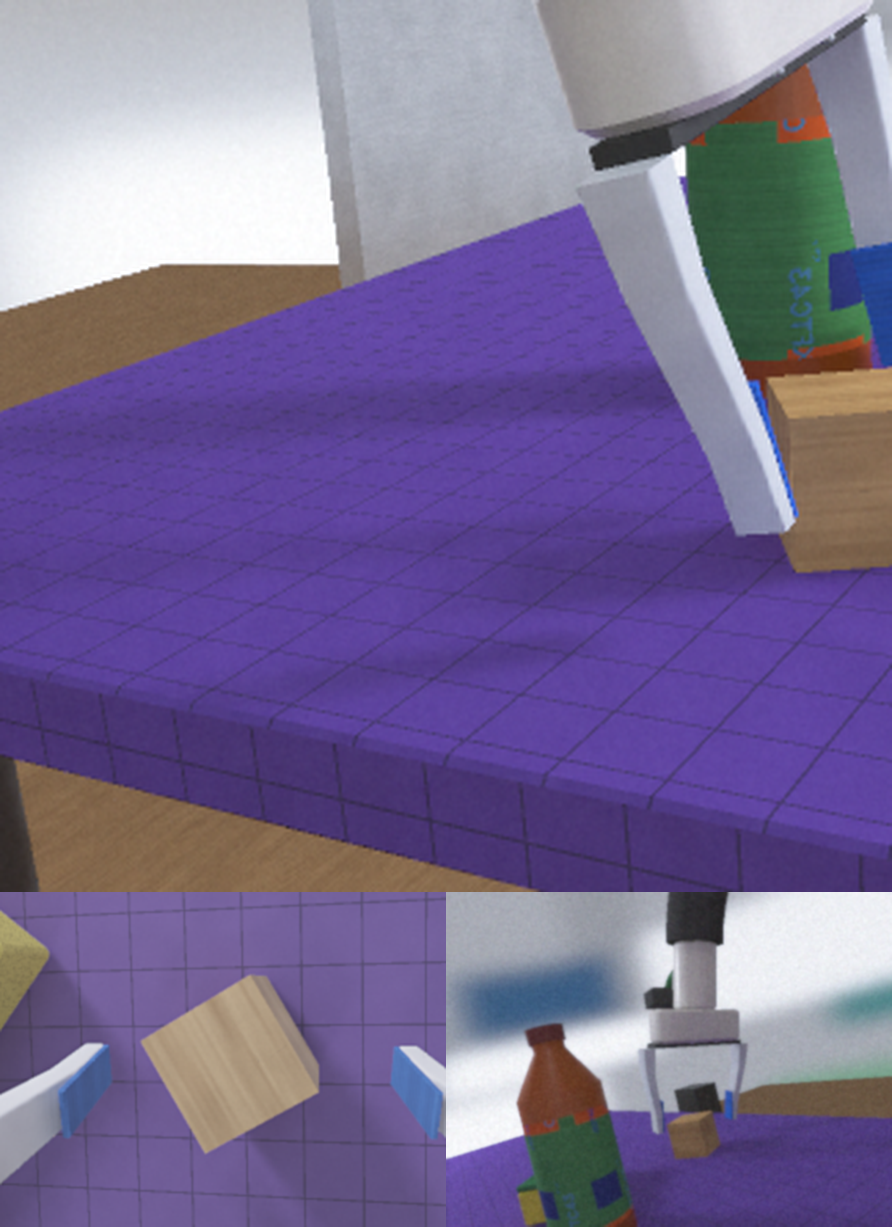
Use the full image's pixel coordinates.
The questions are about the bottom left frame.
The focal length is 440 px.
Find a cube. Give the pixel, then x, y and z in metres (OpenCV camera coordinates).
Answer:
(234, 1062), at (0.004, 0.000, 0.148)

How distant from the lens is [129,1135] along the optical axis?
21.1 centimetres

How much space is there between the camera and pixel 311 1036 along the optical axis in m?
0.18

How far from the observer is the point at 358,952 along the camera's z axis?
0.17 meters

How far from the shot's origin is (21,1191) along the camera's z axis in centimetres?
22.8

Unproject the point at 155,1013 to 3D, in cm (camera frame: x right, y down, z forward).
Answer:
(-3.0, -2.1, 19.8)

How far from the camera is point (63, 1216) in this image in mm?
226

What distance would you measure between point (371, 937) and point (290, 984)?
3.8 centimetres

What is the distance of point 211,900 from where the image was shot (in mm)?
183

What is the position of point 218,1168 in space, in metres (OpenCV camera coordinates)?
(-0.001, 0.048, 0.204)

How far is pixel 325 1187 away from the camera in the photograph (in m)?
0.20

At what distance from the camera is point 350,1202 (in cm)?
19.3
